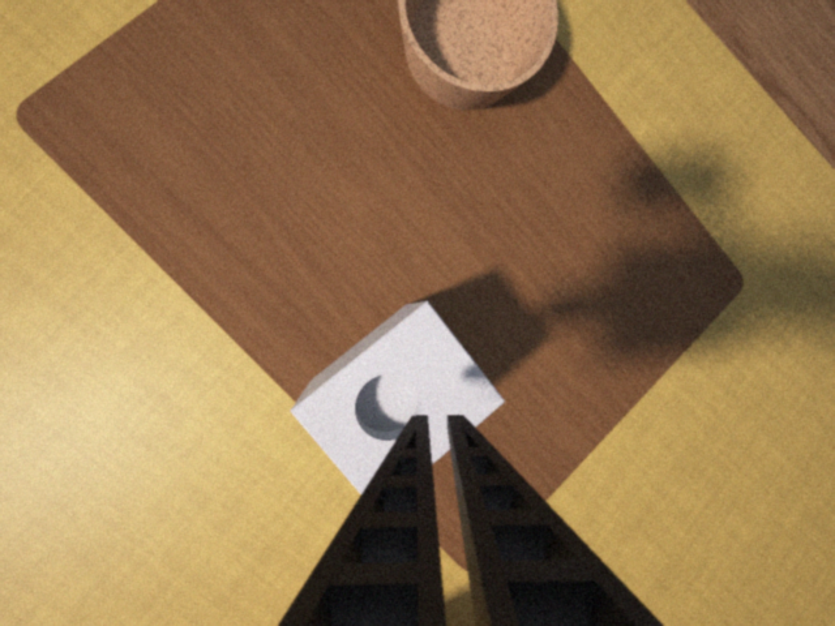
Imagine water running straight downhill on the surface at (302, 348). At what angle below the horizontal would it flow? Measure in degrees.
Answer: 0
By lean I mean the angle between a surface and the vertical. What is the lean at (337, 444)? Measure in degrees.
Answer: 90
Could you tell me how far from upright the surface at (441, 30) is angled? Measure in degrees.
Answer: 90
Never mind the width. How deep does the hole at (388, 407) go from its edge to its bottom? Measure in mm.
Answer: 10
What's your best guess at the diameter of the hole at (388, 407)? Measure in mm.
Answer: 24
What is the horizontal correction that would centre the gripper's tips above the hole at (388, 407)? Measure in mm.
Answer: 12
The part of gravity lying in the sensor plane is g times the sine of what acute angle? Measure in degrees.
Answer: 9
